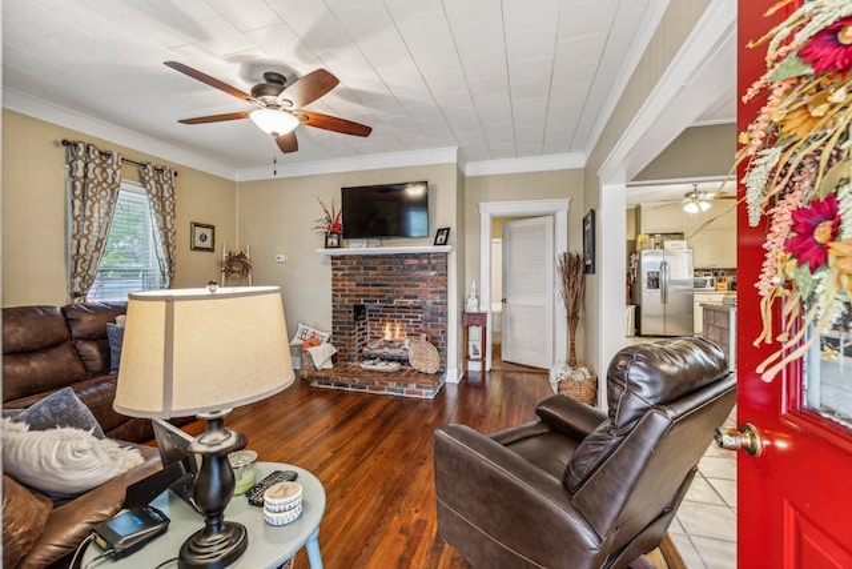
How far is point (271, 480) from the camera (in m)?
1.287
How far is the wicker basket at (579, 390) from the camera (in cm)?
335.4
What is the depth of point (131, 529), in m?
1.060
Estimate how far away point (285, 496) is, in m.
1.140
